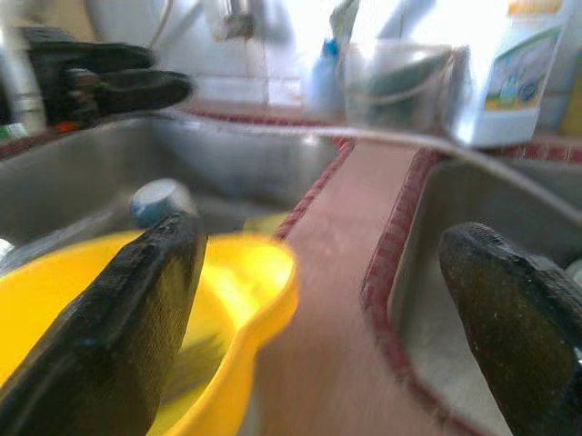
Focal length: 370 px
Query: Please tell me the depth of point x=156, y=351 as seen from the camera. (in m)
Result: 0.069m
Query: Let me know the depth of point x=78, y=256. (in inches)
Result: 5.9in
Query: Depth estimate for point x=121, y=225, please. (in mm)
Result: 557mm
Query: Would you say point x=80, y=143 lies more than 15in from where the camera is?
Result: yes
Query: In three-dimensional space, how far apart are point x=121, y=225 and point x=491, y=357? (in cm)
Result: 56.8cm
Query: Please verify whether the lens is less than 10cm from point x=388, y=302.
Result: no
